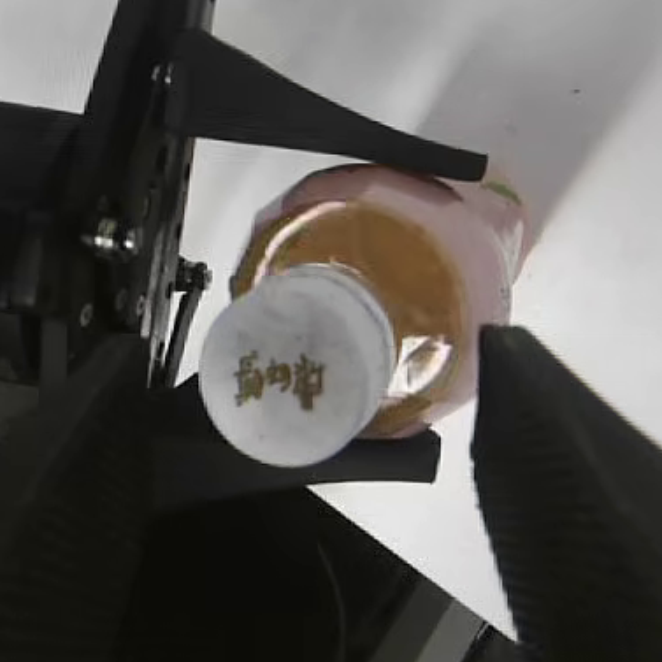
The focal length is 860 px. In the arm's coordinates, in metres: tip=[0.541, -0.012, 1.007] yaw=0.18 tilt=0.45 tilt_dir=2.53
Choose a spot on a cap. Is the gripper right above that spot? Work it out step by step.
Cap: at (295, 383)
Where the gripper would land: (340, 369)
Offset right in the image ≈ -0.008 m
Offset up in the image ≈ -0.003 m
Image right, in the arm's axes = (cos(yaw), sin(yaw)) = (cos(0.18), sin(0.18)) = (0.984, 0.179)
Image up, in the arm's axes = (-sin(yaw), cos(yaw)) = (-0.179, 0.984)
Move = offset right × image right + offset up × image up = -0.008 × (0.984, 0.179) + (-0.003) × (-0.179, 0.984) = (-0.007, -0.004) m
Goal = tip + move = (0.541, -0.012) + (-0.007, -0.004) = (0.534, -0.016) m
Length of the move = √((-0.007)² + (-0.004)²) = 0.008 m
Lined up (within 0.02 m)? 0.008 < 0.02, so yes
